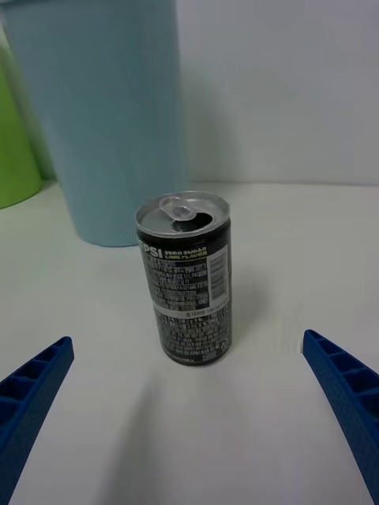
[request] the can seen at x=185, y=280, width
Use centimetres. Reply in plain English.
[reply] For the can seen at x=185, y=280, the width is 4.8 cm.
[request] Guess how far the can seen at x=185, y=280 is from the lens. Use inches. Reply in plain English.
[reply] The distance between the lens and the can seen at x=185, y=280 is 6.3 in.
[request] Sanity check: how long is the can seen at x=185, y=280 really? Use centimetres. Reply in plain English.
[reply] The maximum extent of the can seen at x=185, y=280 is roughly 11.1 cm.
